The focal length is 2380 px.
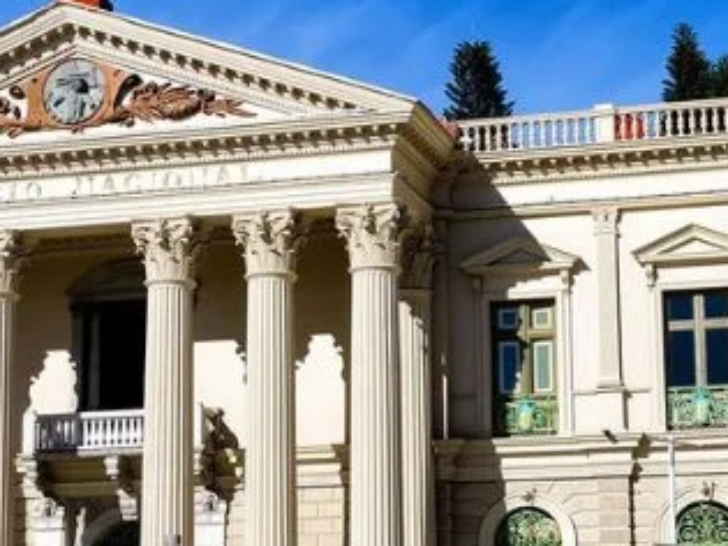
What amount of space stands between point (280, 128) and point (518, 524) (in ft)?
26.2

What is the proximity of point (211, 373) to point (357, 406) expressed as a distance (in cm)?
439

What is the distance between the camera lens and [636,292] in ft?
135

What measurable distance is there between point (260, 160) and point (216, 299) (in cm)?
376

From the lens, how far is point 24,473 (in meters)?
42.6

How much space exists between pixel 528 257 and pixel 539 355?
1703mm

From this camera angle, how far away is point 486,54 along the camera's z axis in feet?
230

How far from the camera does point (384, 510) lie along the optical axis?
38.5 m

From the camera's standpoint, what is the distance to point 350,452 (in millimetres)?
40501

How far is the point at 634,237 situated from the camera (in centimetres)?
4140

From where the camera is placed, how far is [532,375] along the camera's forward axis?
4166cm

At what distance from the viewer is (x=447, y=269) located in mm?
41962

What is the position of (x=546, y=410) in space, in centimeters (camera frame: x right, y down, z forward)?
(315, 238, 4138)

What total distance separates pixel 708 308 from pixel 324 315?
6.67 metres

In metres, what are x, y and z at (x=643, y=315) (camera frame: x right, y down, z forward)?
(4.78, 0.73, 41.06)

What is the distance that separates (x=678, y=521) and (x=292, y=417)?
6.76 metres

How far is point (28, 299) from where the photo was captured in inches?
1725

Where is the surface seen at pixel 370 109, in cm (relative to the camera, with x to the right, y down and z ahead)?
(11, -268, 3927)
